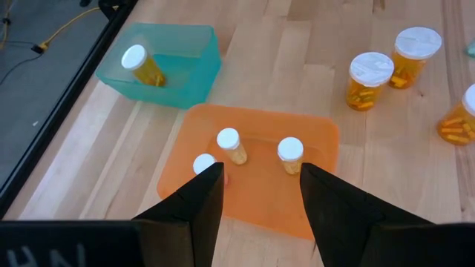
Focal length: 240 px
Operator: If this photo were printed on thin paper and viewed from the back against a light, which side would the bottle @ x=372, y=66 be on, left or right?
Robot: left
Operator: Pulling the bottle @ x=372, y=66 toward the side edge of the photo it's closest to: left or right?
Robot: right
